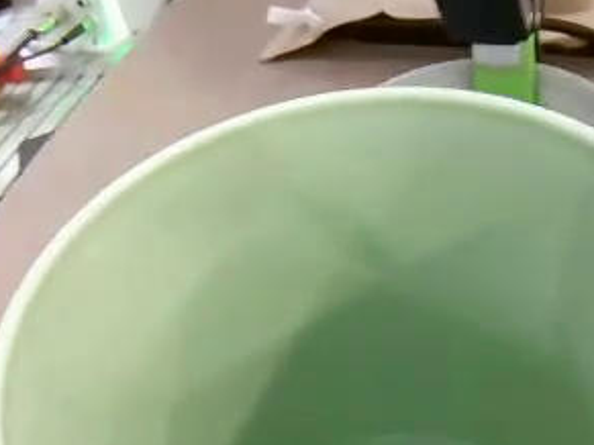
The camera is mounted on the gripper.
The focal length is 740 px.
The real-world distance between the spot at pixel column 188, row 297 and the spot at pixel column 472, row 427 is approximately 0.066 metres.
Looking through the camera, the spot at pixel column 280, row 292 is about 0.133 metres away.
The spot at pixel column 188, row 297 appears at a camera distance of 0.124 metres.
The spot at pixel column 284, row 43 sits 0.498 metres from the camera.
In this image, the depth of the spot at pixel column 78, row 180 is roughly 0.426 metres.
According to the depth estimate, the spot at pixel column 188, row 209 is 0.121 metres from the camera.
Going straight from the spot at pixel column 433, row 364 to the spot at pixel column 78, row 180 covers 0.330 metres.
